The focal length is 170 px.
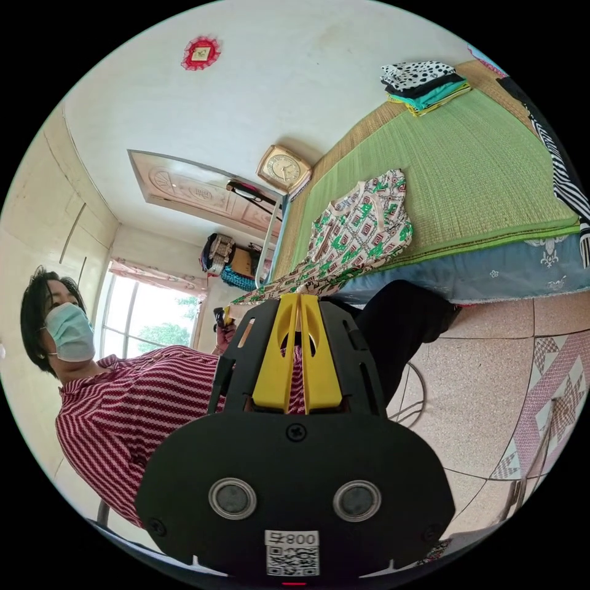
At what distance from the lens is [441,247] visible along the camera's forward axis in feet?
0.789

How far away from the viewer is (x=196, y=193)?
55.17 inches

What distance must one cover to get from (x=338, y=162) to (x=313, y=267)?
23.03 inches

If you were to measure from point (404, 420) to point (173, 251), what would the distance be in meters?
3.199

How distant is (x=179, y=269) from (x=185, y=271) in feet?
0.354

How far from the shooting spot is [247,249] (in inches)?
91.96

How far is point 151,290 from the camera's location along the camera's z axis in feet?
7.167

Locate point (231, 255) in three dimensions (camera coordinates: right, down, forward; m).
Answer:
(-0.820, -0.630, 2.171)

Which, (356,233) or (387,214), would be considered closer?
(387,214)

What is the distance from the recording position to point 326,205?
0.697m

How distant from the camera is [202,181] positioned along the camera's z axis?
4.002ft

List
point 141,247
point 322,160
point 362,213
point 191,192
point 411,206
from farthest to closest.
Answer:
point 141,247 > point 191,192 > point 322,160 > point 362,213 > point 411,206

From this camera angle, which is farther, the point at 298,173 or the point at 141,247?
the point at 141,247

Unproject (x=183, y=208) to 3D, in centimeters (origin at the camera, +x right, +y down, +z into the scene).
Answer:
(-129.3, -110.9, 161.9)

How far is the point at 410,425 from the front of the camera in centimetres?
53.0

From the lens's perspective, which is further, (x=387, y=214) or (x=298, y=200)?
(x=298, y=200)

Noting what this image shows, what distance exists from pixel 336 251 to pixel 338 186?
35.9cm

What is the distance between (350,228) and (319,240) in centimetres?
16.7

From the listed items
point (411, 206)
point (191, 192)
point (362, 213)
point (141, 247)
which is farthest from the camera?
point (141, 247)

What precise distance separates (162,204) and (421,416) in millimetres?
2847

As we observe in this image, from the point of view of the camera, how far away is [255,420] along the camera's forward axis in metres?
0.048

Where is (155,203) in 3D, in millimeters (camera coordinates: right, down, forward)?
(-1632, -1183, 1455)

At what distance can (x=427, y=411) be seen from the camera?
48.9 cm
